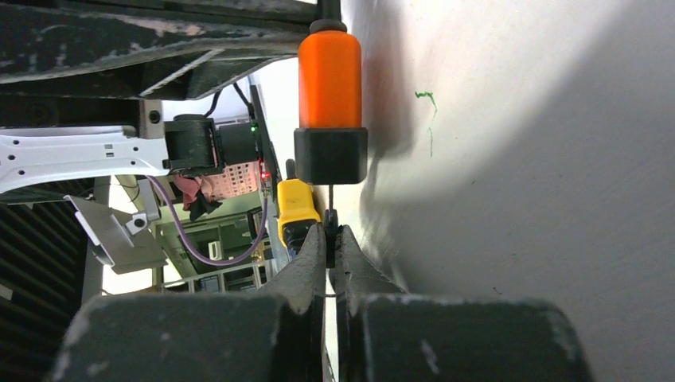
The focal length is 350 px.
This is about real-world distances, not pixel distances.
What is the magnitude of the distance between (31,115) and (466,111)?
0.13 meters

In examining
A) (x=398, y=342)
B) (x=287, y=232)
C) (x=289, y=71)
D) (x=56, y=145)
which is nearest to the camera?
(x=398, y=342)

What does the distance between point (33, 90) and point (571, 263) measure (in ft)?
0.48

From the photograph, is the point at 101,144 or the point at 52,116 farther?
the point at 101,144

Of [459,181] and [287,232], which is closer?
[459,181]

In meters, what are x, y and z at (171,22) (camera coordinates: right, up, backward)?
(-0.046, 0.048, -0.096)

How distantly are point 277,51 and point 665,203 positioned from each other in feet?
0.34

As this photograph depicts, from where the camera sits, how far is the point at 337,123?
10.2 cm

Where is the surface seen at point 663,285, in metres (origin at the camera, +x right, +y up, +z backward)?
(0.042, -0.012, -0.044)

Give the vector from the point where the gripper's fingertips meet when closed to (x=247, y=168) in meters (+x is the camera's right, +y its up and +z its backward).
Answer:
(-0.260, 0.087, -0.867)

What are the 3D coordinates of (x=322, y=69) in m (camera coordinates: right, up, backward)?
(-0.004, 0.035, -0.098)

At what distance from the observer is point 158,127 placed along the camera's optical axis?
15.7 cm

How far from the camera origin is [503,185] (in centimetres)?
6.8

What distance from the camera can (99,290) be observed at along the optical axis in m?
3.73

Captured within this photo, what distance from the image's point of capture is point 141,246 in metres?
0.87

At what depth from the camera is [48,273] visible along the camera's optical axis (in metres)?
3.23

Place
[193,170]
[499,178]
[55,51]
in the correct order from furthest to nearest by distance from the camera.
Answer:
1. [193,170]
2. [55,51]
3. [499,178]

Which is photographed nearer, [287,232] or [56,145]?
[287,232]

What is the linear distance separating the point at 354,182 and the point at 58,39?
0.290 feet

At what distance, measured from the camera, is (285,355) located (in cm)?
3.9

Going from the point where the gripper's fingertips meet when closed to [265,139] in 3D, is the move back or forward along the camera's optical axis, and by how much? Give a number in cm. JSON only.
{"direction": "forward", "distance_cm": 36.1}

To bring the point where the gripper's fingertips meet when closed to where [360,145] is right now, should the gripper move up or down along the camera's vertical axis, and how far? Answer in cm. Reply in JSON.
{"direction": "up", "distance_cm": 3.1}

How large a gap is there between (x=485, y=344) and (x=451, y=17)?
6.8 cm

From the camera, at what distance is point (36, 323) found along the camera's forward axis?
2.94 metres

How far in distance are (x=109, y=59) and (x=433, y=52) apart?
0.09 meters

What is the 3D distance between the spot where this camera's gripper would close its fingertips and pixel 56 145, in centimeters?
41.9

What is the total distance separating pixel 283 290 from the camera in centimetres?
7.9
